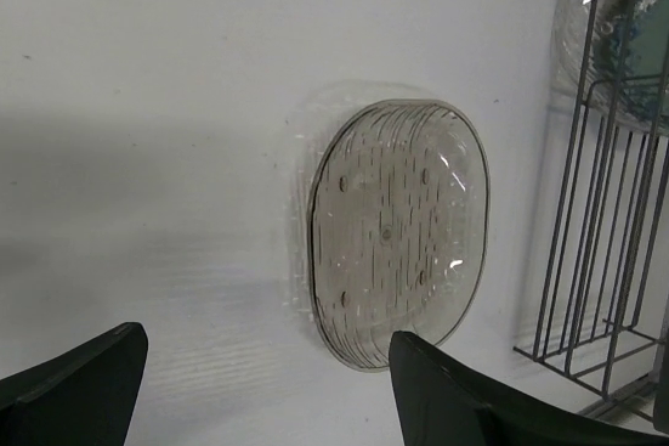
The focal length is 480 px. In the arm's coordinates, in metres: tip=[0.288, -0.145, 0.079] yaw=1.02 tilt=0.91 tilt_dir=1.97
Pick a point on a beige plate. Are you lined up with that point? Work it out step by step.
Beige plate: pixel (400, 226)
Going straight down, the gripper lands at: (173, 298)
Offset right in the image ≈ 0.139 m
Offset up in the image ≈ 0.026 m
Image right, in the arm's axes = (cos(yaw), sin(yaw)) = (cos(1.02), sin(1.02)) = (0.523, 0.852)
Image up, in the arm's axes = (-sin(yaw), cos(yaw)) = (-0.852, 0.523)
Move = offset right × image right + offset up × image up = 0.139 × (0.523, 0.852) + 0.026 × (-0.852, 0.523) = (0.051, 0.132) m
New position = tip + move = (0.288, -0.145) + (0.051, 0.132) = (0.339, -0.013) m
Length of the move = √(0.051² + 0.132²) = 0.142 m
Lined up (within 0.02 m)? 0.142 ≥ 0.02, so no
